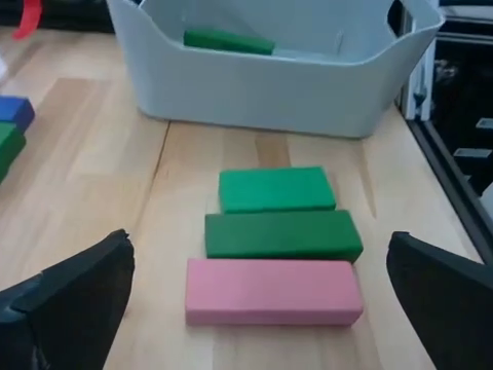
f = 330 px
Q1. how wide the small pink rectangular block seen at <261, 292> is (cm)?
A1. 2.7 centimeters

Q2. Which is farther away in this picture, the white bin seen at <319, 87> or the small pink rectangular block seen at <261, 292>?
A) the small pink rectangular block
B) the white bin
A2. B

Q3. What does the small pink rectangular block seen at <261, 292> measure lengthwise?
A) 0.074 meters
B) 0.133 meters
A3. A

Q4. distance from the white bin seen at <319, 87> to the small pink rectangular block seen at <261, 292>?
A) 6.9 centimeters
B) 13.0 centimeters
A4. B

